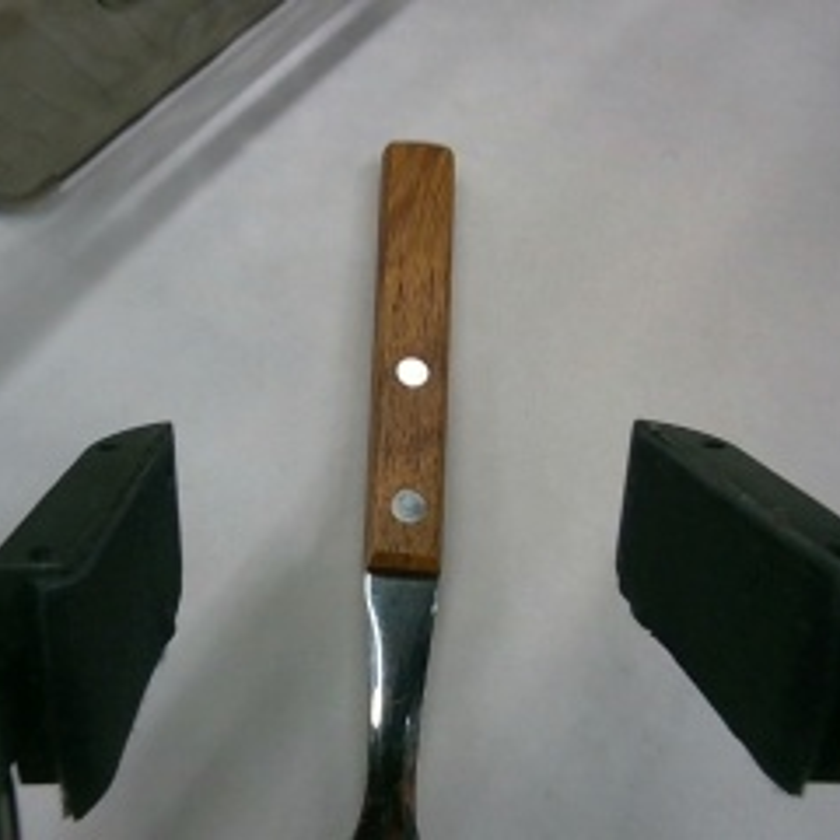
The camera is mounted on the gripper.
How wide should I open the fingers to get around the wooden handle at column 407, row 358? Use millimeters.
13 millimeters.
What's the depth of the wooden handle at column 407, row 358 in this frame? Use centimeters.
14.6 centimeters.
